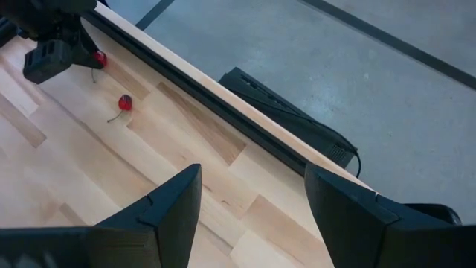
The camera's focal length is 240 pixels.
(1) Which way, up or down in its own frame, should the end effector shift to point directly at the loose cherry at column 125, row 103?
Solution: down
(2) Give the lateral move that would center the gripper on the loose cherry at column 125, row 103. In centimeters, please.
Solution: left 17.9
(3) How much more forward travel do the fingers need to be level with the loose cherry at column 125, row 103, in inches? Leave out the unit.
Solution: 10.1
